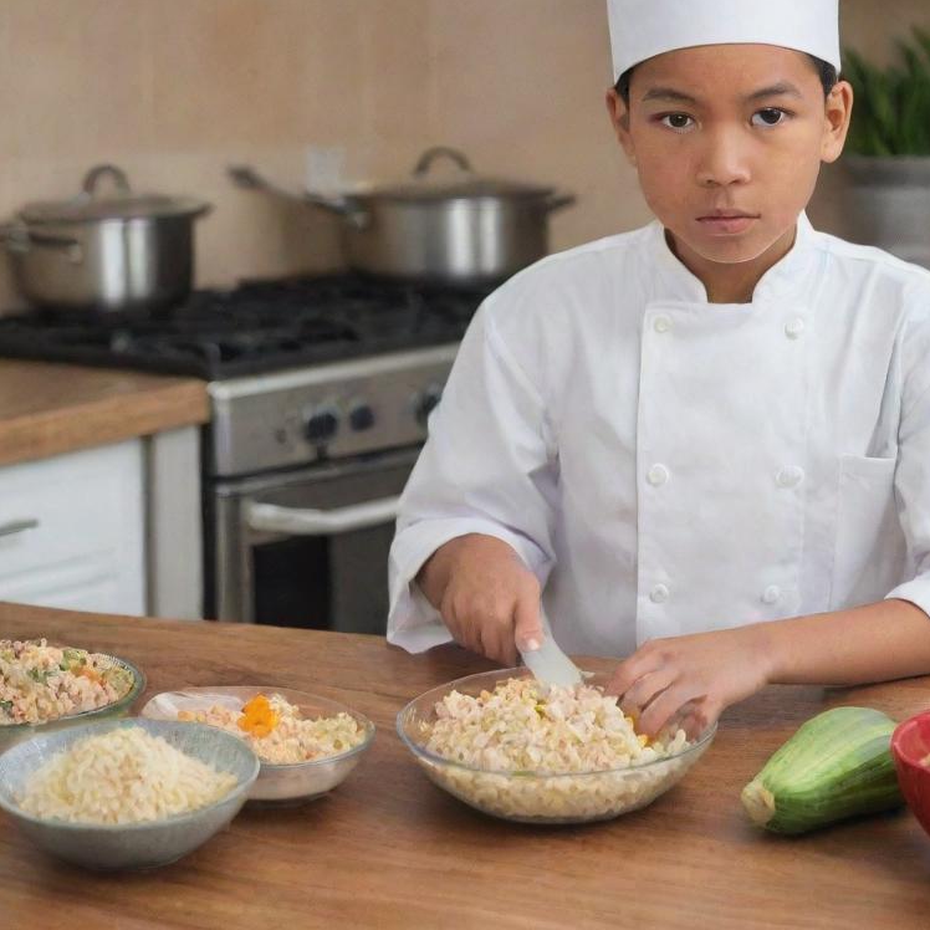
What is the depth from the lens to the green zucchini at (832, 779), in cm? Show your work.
Edges: (741, 795), (902, 796)
Real size parallel to the image plane: about 9.1 cm
Size in the image = sqrt((902 - 741)^2 + (796 - 795)^2) = 161 px
Focal length: about 1980 px
Distance = focal length * real size / size in the image = 1980 * 9.1 / 161 = 111.9 cm
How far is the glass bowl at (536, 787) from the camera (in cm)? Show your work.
Edges: (401, 712), (670, 791)
Real size parallel to the image plane: about 15.8 cm
Size in the image = sqrt((670 - 401)^2 + (791 - 712)^2) = 280 px
Distance = focal length * real size / size in the image = 1980 * 15.8 / 280 = 111.7 cm
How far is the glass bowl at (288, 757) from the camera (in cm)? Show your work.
Edges: (142, 714), (361, 716)
Real size parallel to the image plane: about 12.8 cm
Size in the image = sqrt((361 - 142)^2 + (716 - 714)^2) = 219 px
Distance = focal length * real size / size in the image = 1980 * 12.8 / 219 = 115.7 cm
